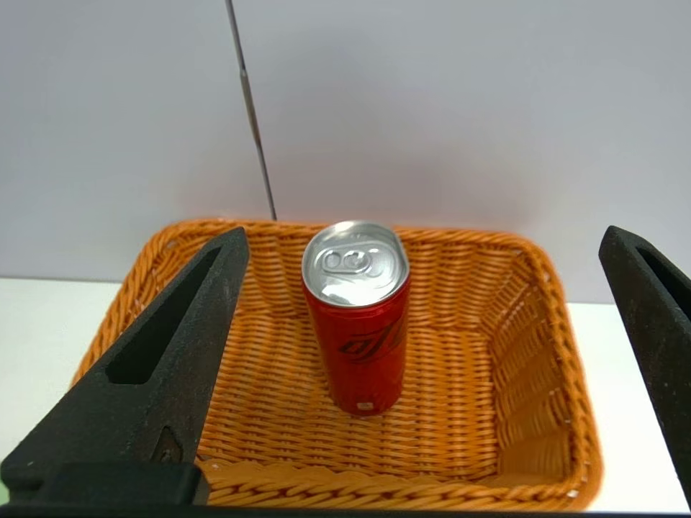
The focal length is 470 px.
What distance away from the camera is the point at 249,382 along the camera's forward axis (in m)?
0.359

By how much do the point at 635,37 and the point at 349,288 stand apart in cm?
20.4

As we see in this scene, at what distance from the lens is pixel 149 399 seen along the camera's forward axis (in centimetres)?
7.2

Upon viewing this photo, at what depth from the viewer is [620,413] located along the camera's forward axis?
0.336 m

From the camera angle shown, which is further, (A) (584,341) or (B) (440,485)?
(A) (584,341)

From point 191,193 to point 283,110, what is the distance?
105 mm

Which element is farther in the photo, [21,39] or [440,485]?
[21,39]

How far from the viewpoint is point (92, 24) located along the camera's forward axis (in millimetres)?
266

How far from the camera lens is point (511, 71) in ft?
0.851

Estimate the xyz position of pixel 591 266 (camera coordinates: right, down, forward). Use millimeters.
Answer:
(203, 6, 370)

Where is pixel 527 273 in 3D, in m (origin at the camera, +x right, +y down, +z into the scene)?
(0.130, 0.010, 0.324)

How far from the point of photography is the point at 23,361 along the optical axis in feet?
1.296

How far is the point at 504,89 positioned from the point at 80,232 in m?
0.343

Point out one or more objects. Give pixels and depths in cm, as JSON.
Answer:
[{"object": "can", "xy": [357, 324], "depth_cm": 22.9}]

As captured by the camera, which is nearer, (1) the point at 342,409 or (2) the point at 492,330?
(1) the point at 342,409

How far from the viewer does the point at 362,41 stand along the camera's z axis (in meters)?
0.257

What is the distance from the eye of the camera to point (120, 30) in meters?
0.267

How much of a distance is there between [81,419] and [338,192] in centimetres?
28.0
